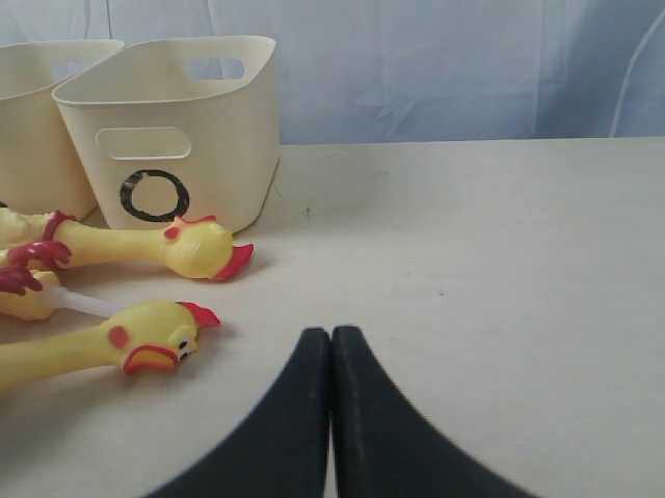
For the fingers to line up with the smaller chicken at (151, 334), the hand should shift 0.116 m left.
The axial distance from the jaws to the smaller chicken at (151, 334) is 0.195 m.
